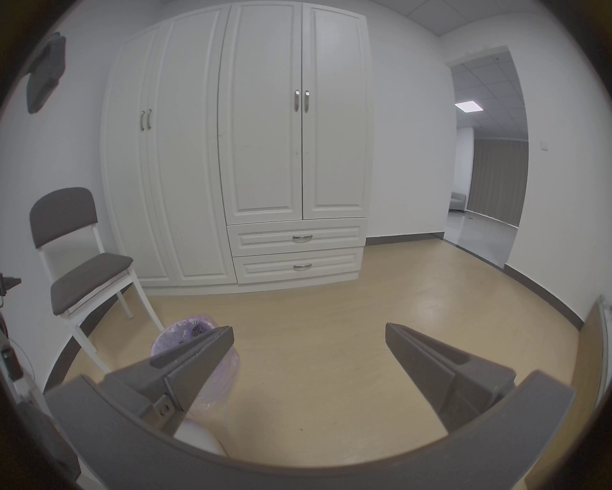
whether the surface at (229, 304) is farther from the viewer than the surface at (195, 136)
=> yes
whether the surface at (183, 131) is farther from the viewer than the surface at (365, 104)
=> no
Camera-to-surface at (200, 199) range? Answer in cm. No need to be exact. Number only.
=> 72
